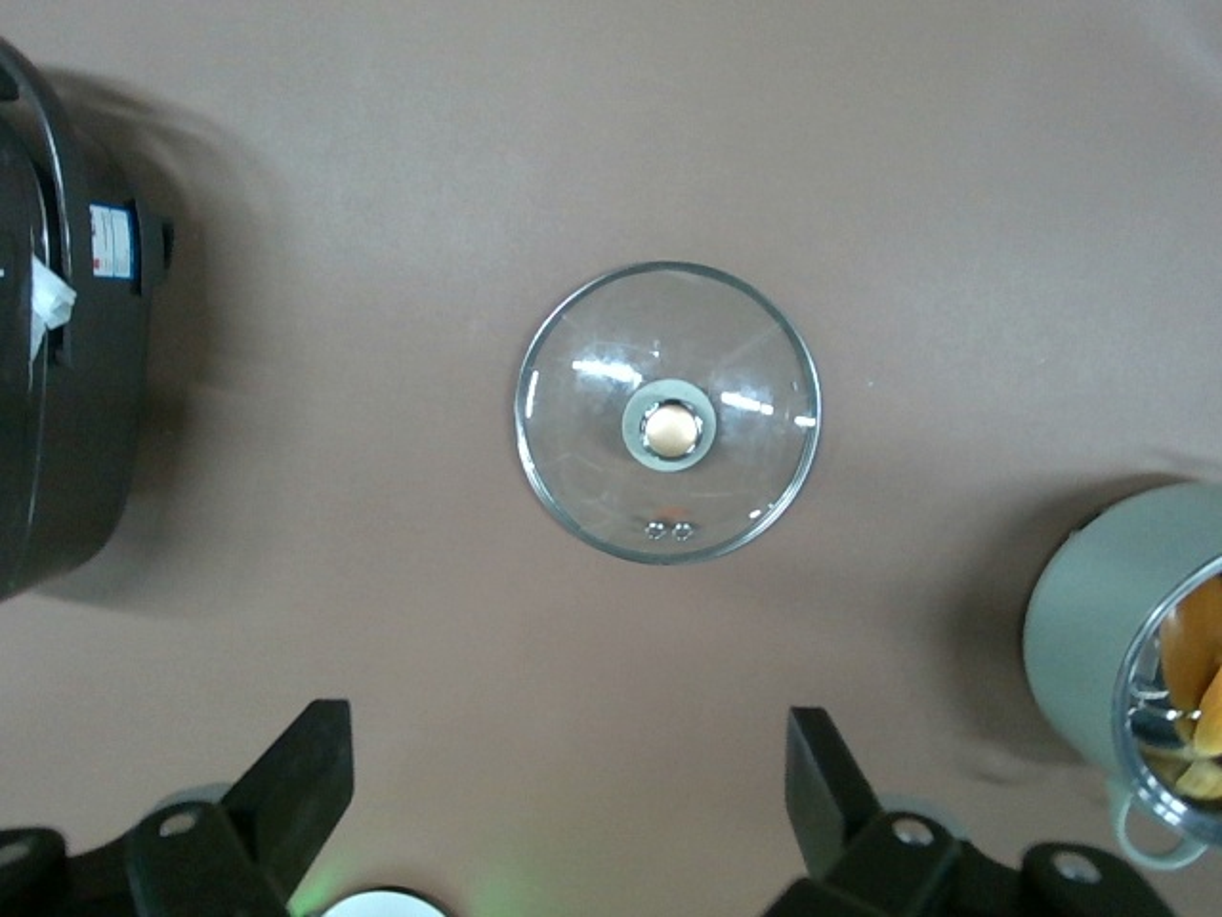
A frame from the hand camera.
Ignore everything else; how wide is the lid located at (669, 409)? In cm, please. 24.1 cm
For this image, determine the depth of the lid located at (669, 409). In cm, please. 53.1 cm
